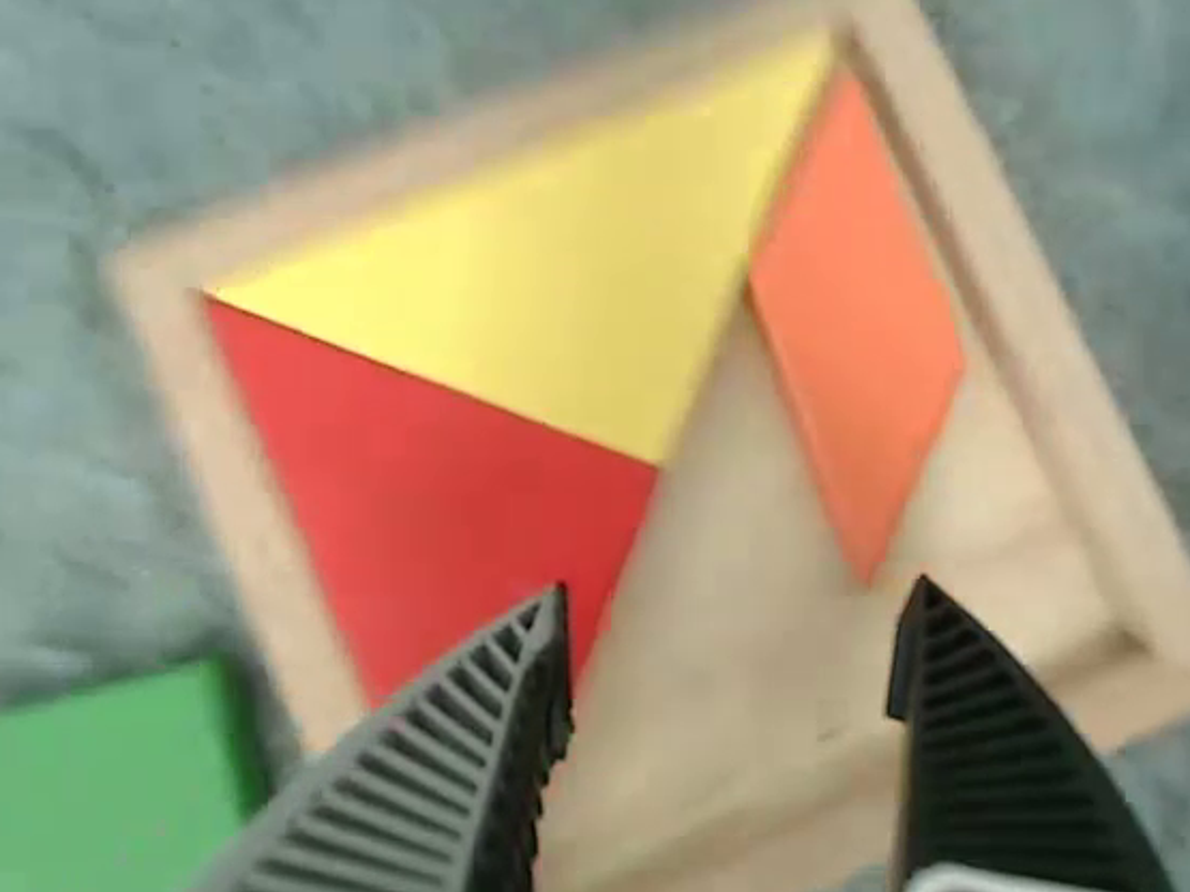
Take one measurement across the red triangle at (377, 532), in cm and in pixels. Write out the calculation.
Actual size ≈ 3.7 cm
Edges: (341, 629), (433, 384)
Apparent size = √((433 − 341)² + (629 − 384)²) = 262 px
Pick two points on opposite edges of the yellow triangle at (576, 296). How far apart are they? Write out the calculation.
Actual size ≈ 4.8 cm
Edges: (517, 157), (645, 459)
Apparent size = √((645 − 517)² + (459 − 157)²) = 328 px
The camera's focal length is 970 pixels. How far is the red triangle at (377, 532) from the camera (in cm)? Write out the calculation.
Depth = focal length × actual size / apparent size = 970 × 3.7 / 262 = 13.7 cm
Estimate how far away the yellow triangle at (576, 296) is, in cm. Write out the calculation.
Depth = focal length × actual size / apparent size = 970 × 4.8 / 328 = 14.2 cm
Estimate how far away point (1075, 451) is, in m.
0.141
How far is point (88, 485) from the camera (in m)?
0.145
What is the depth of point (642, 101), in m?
0.142
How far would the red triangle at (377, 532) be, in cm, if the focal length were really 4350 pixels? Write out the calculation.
Depth = focal length × actual size / apparent size = 4350 × 3.7 / 262 = 61.4 cm
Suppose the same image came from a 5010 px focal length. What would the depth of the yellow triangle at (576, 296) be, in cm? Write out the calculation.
Depth = focal length × actual size / apparent size = 5010 × 4.8 / 328 = 73.3 cm
